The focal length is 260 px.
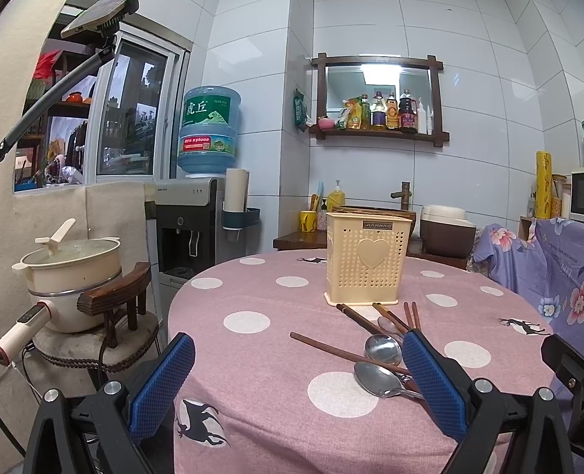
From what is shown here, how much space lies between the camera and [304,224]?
1.33 m

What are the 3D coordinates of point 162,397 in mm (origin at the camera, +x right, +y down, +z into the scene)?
(-47, 56, 70)

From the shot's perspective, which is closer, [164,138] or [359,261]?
[359,261]

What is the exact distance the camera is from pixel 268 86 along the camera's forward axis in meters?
1.07

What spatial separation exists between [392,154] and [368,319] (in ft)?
3.84

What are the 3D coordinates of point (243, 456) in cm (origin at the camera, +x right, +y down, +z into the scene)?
(-4.5, 19.0, 16.2)

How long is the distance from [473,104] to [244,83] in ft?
4.14

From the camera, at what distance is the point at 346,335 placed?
0.33 metres

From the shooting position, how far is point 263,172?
1.14m

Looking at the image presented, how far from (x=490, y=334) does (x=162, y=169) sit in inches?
52.01

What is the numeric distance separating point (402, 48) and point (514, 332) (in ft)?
5.23

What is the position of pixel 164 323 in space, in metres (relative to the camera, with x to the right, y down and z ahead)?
(-0.626, 0.408, 1.098)

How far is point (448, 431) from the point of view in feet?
0.17

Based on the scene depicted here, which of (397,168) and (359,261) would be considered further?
(397,168)

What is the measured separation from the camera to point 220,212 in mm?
974

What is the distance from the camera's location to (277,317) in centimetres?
38.0

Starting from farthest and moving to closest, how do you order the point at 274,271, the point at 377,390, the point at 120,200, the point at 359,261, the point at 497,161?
the point at 497,161
the point at 120,200
the point at 274,271
the point at 359,261
the point at 377,390

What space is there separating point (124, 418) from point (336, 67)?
1706 mm

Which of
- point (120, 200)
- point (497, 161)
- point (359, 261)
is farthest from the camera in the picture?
point (497, 161)

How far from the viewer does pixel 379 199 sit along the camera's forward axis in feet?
4.44

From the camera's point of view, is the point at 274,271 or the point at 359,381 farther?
the point at 274,271

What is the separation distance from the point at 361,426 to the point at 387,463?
0.04 metres

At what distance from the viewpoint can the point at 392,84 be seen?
4.016 ft
